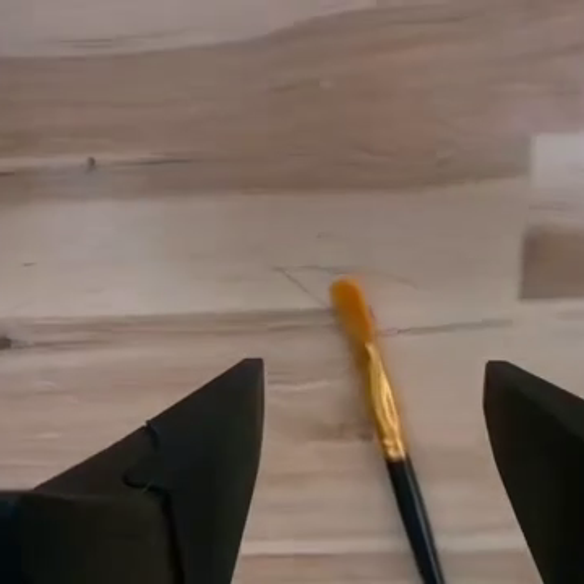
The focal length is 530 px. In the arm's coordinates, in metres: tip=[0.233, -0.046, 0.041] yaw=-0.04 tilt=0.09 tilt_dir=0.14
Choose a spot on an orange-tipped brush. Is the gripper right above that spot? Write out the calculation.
Orange-tipped brush: at (378, 403)
Going straight down, the gripper lands at: (345, 316)
Error right in the image ≈ 0.010 m
Error up in the image ≈ -0.027 m
Image right, in the arm's axes = (cos(yaw), sin(yaw)) = (cos(-0.04), sin(-0.04)) = (0.999, -0.040)
Image up, in the arm's axes = (-sin(yaw), cos(yaw)) = (0.040, 0.999)
Move = error right × image right + error up × image up = 0.010 × (0.999, -0.040) + (-0.027) × (0.040, 0.999) = (0.009, -0.027) m
Target = tip + move = (0.233, -0.046) + (0.009, -0.027) = (0.242, -0.073) m
Distance to move = √(0.009² + (-0.027)²) = 0.028 m
Lined up (within 0.02 m)? 0.028 ≥ 0.02, so no
